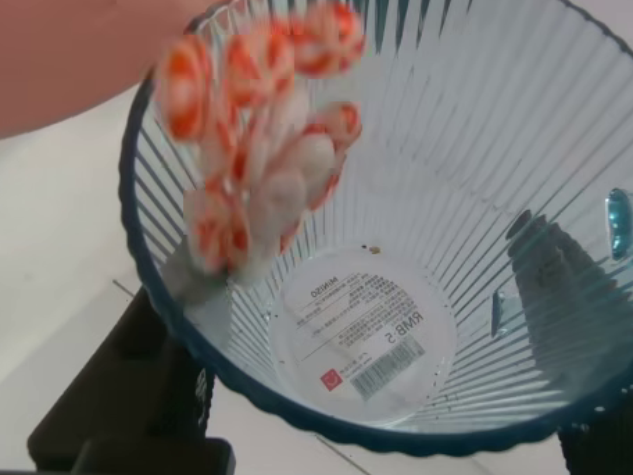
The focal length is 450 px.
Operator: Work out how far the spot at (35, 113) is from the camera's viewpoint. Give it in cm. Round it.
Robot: about 9 cm
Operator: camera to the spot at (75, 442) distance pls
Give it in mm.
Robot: about 65 mm
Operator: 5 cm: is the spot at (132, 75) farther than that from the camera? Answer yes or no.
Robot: yes
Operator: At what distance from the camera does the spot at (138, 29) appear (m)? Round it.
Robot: about 0.11 m
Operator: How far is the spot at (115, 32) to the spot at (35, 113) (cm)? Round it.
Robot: about 3 cm
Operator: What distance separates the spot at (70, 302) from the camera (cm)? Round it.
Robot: about 57 cm
